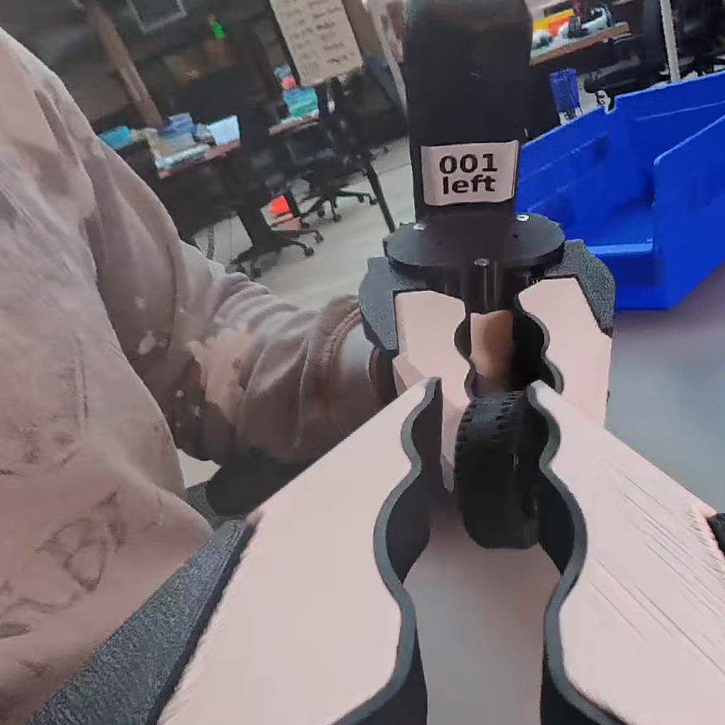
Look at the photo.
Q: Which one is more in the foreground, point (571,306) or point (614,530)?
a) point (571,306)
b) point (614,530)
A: b) point (614,530)
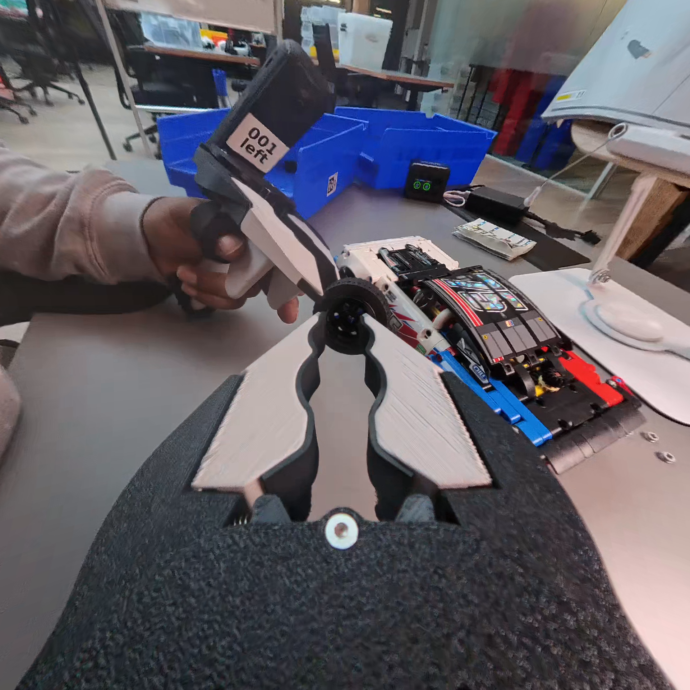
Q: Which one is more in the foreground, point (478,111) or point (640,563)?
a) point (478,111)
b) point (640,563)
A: b) point (640,563)
